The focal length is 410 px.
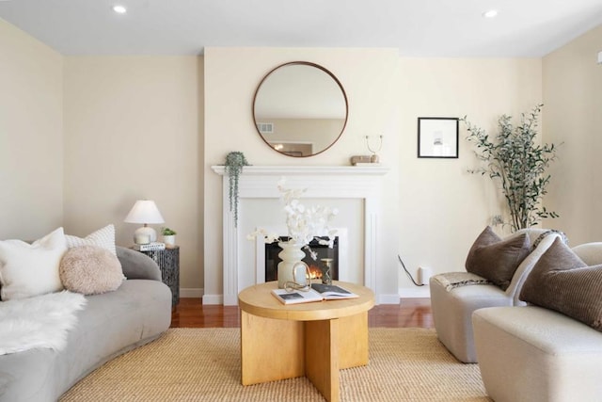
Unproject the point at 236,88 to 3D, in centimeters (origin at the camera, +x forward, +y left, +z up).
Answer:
(406, 64, 113)

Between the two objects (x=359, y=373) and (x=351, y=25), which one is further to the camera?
(x=351, y=25)

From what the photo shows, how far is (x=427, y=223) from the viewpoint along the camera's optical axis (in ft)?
14.3

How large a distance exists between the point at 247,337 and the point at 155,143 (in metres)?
2.73

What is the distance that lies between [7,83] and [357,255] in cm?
354

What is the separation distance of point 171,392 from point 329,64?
3206 millimetres

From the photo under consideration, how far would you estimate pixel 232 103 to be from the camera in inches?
160

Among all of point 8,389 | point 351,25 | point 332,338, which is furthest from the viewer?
point 351,25

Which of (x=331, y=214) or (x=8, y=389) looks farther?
(x=331, y=214)

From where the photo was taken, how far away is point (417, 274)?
4.36 metres

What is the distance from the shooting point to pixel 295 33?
3723mm

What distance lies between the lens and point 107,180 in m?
4.30

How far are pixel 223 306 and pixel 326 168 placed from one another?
1.68 m

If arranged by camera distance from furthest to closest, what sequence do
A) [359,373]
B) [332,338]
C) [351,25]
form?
[351,25], [359,373], [332,338]

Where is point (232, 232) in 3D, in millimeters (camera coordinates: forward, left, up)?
(4023, 675, -307)

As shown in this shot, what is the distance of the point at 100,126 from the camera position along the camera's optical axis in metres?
4.29

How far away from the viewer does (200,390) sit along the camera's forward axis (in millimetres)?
2215

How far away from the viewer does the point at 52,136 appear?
412 cm

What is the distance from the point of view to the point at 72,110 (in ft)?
14.1

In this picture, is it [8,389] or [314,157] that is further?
[314,157]

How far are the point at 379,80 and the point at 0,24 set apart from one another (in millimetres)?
3401

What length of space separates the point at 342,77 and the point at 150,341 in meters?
2.94

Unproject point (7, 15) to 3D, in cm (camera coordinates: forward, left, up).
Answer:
(337, 244, 154)
